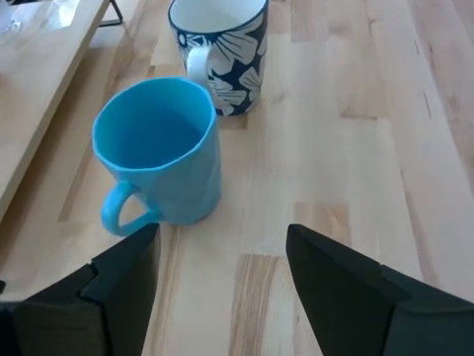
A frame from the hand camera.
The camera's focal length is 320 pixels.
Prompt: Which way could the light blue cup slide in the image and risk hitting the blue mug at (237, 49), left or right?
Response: right

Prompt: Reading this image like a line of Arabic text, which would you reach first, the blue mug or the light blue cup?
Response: the blue mug

